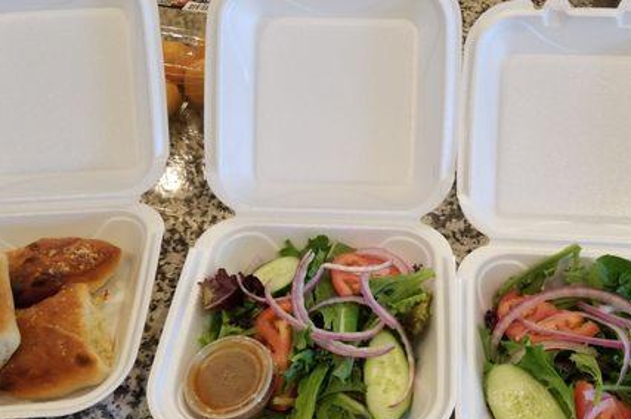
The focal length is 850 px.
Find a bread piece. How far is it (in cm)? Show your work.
Pixel: (59, 267)
Edges: (11, 278), (120, 253)
Size in the image = √((120 − 11)² + (278 − 253)²) = 112 px
Real size ≈ 8.3 cm
Depth = focal length × real size ÷ size in the image = 850 × 8.3 ÷ 112 = 63.0 cm
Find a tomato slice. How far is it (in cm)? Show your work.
Pixel: (543, 319)
Edges: (497, 310), (597, 329)
Size in the image = √((597 − 497)² + (329 − 310)²) = 102 px
Real size ≈ 7.1 cm
Depth = focal length × real size ÷ size in the image = 850 × 7.1 ÷ 102 = 59.2 cm
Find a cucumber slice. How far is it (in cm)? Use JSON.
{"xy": [529, 416], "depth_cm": 54.0}
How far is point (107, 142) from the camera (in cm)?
67.0
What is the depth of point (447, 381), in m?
0.539
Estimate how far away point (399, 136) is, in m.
0.651
